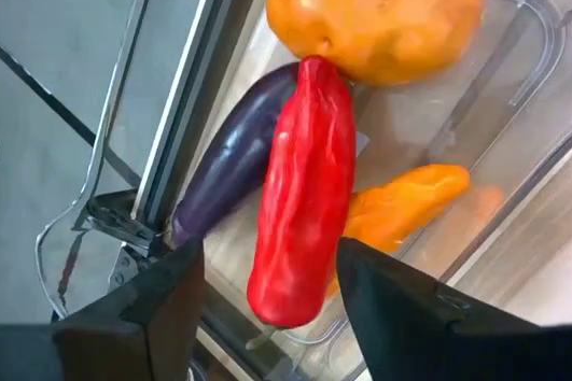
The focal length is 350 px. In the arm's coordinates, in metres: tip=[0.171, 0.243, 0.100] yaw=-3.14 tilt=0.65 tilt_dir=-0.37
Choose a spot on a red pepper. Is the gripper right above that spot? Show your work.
Red pepper: pixel (305, 198)
Going straight down, the gripper lands at: (334, 221)
Error right in the image: about -0.010 m
Error up in the image: about 0.011 m
Image right, in the arm's axes = (cos(yaw), sin(yaw)) = (cos(-3.14), sin(-3.14)) = (-1.000, -0.002)
Image up, in the arm's axes = (-sin(yaw), cos(yaw)) = (0.002, -1.000)
Move = error right * image right + error up * image up = -0.010 * (-1.000, -0.002) + 0.011 * (0.002, -1.000) = (0.010, -0.011) m
Target = tip + move = (0.171, 0.243) + (0.010, -0.011) = (0.181, 0.232) m
Distance to move = sqrt(0.010^2 + (-0.011)^2) = 0.015 m
Lined up (within 0.02 m)? 0.015 < 0.02, so yes
